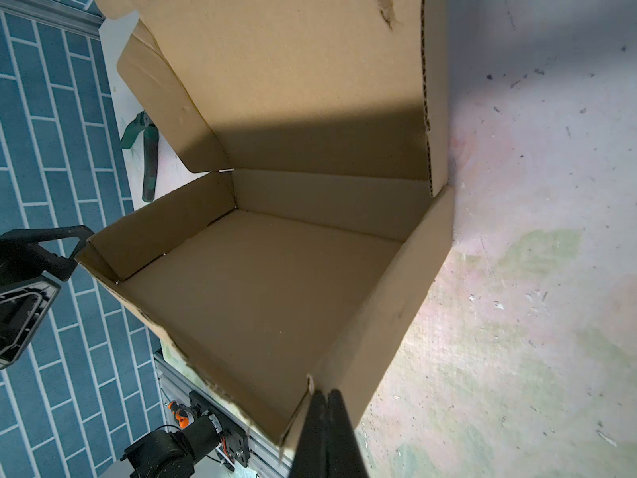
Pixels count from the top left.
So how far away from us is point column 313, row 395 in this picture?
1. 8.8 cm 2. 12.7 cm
1
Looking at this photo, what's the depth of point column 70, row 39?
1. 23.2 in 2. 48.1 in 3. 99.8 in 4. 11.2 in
1
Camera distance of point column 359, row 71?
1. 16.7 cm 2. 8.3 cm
1
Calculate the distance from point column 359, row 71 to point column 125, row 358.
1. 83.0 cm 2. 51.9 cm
1
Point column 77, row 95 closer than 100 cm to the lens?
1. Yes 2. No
1
